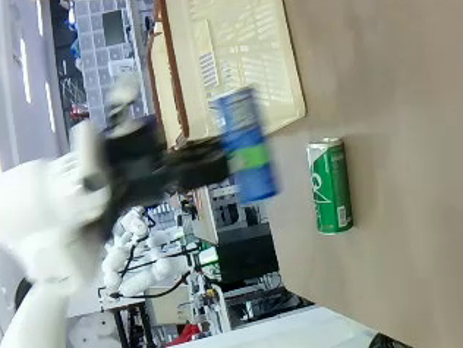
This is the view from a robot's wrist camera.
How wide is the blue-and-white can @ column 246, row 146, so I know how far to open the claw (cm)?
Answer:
Approximately 5.2 centimeters.
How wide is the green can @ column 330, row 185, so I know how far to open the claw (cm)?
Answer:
Approximately 5.3 centimeters.
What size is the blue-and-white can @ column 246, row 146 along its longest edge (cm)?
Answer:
Approximately 12.6 centimeters.
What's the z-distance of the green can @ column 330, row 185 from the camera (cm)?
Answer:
Approximately 72.3 centimeters.
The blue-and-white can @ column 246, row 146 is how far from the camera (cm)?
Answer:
Approximately 58.2 centimeters.
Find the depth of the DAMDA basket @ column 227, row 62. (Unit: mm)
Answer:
Approximately 794 millimeters.
